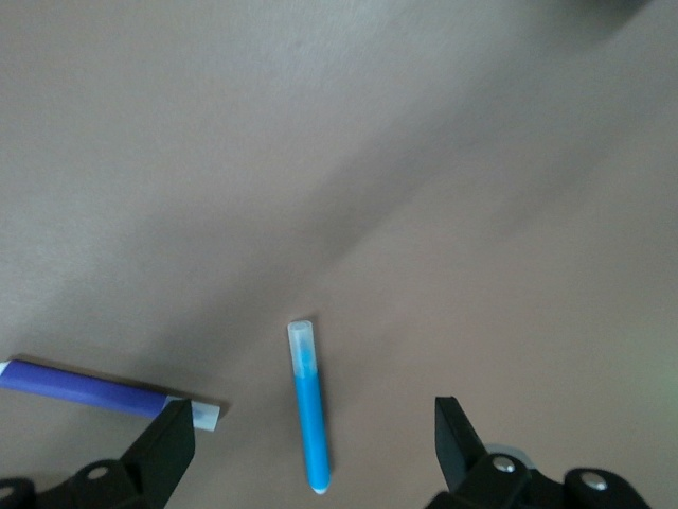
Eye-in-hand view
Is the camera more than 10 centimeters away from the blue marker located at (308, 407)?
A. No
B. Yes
B. Yes
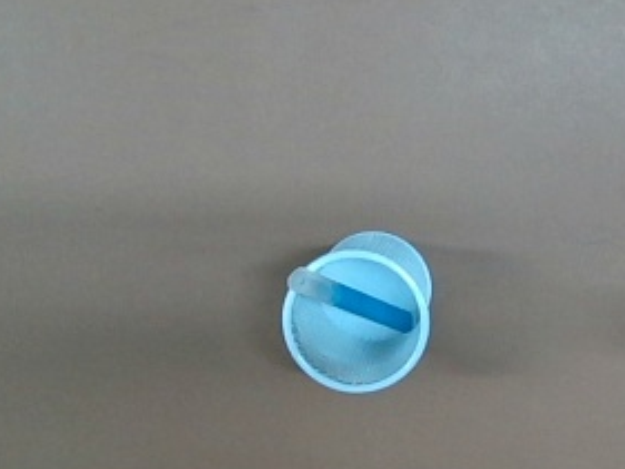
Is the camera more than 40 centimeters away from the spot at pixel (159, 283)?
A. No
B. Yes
B. Yes
